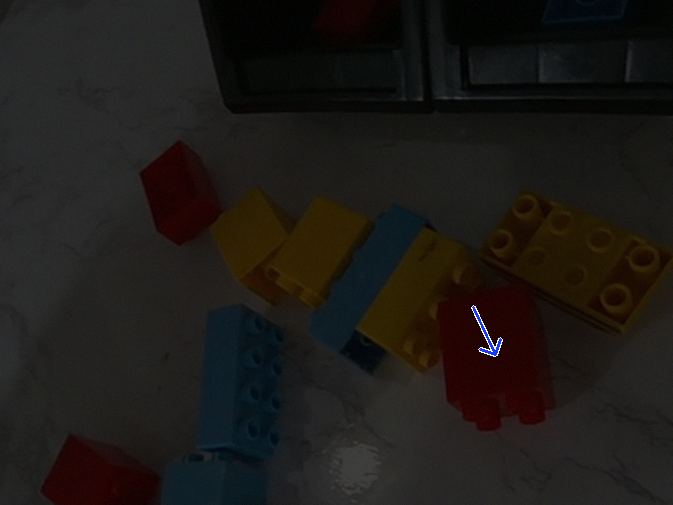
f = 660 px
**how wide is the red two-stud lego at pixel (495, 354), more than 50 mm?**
no

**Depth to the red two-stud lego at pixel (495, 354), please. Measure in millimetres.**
225 mm

